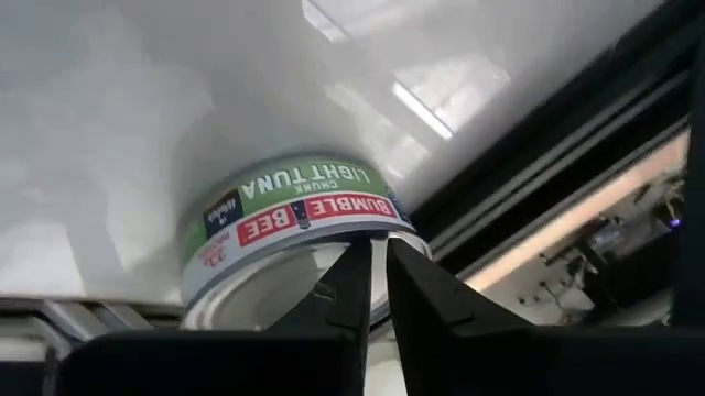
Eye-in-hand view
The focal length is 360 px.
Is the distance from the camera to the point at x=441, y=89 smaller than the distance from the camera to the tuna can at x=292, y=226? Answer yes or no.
no
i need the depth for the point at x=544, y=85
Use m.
around 0.142 metres
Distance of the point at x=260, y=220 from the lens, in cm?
around 10.9 centimetres
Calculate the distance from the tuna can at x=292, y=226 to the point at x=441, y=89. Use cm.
around 7.1 centimetres
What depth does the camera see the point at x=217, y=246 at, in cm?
around 11.1 centimetres
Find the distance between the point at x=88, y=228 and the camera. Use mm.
around 124 millimetres
